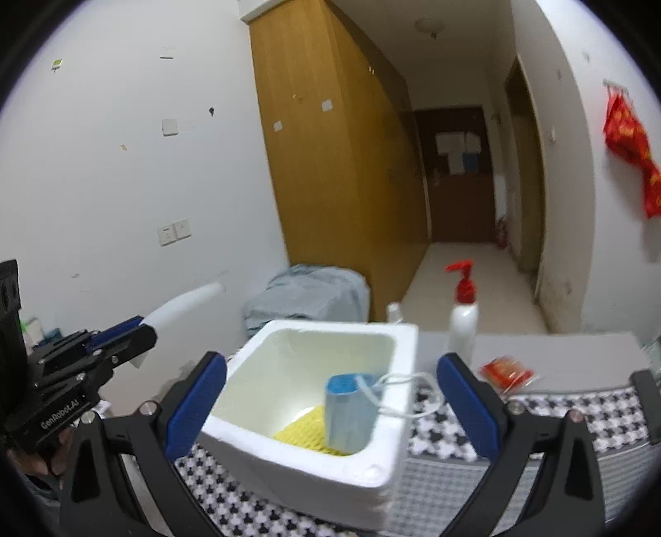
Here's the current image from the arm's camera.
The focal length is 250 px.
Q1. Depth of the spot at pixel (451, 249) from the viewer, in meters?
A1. 3.23 meters.

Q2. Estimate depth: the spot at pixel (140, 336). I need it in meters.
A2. 0.14 meters.

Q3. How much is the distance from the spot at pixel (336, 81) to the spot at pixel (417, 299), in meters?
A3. 1.84 meters.

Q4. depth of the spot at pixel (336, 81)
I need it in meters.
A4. 1.08 meters.

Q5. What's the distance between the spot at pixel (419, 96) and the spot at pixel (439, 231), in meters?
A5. 2.10 meters.

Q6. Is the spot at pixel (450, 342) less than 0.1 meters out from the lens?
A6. No.

